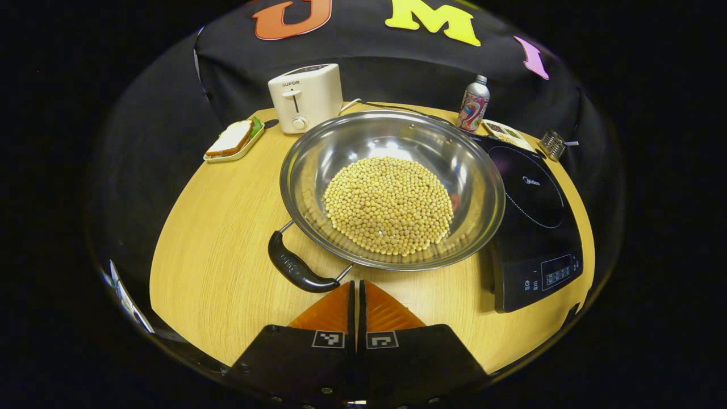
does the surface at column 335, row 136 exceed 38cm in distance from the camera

no

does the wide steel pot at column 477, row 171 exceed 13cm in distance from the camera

yes

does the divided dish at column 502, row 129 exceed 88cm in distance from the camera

no

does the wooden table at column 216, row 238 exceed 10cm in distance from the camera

yes

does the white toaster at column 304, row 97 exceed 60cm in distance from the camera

no

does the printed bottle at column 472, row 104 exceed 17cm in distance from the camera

yes

